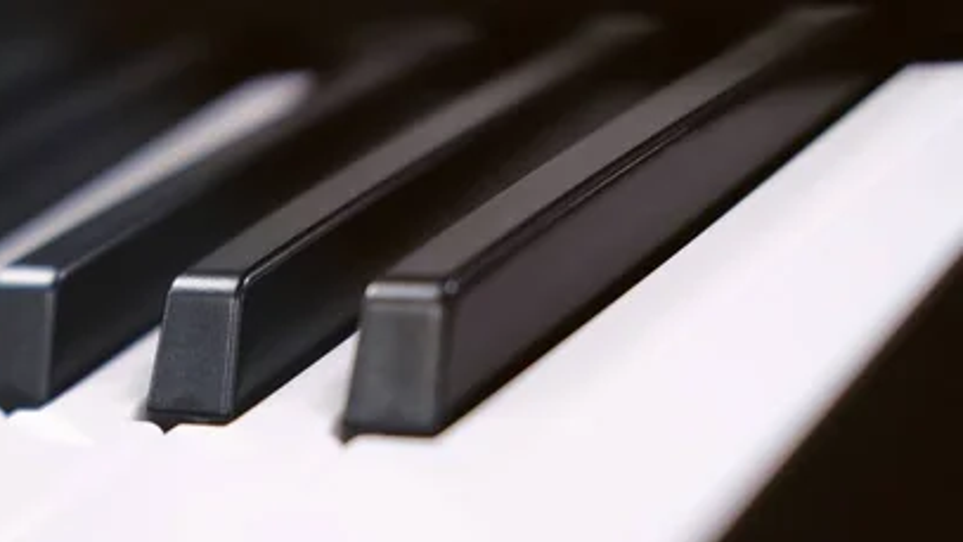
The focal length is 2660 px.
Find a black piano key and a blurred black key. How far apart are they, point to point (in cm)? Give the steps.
Black piano key: pixel (185, 223), depth ≈ 36.7 cm
Blurred black key: pixel (356, 221), depth ≈ 34.0 cm
Offset across the image ≈ 2.3 cm
Depth offset = 36.7 − 34.0 = 2.7 cm
Straight-line distance = √(offset across the image² + depth offset²) = √(2.3² + 2.7²) = 3.5 cm
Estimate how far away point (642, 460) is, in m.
0.280
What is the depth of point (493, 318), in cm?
30.7
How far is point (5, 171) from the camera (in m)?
0.421
